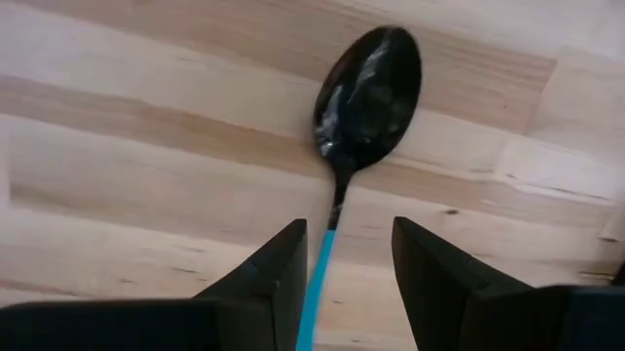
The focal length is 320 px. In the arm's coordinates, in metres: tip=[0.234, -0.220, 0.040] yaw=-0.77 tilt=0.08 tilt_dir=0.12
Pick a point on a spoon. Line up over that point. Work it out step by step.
Spoon: pixel (362, 91)
Going straight down, the gripper lands at: (334, 187)
Offset right in the picture: about 0.008 m
Offset up in the picture: about 0.046 m
Picture right, in the arm's axes = (cos(yaw), sin(yaw)) = (cos(-0.77), sin(-0.77)) = (0.718, -0.696)
Picture up, in the arm's axes = (-sin(yaw), cos(yaw)) = (0.696, 0.718)
Move = offset right * picture right + offset up * picture up = 0.008 * (0.718, -0.696) + 0.046 * (0.696, 0.718) = (0.038, 0.027) m
New position = tip + move = (0.234, -0.220) + (0.038, 0.027) = (0.272, -0.193) m
Length of the move = sqrt(0.038^2 + 0.027^2) = 0.047 m
Lined up already (within 0.02 m)? 0.047 >= 0.02, so no
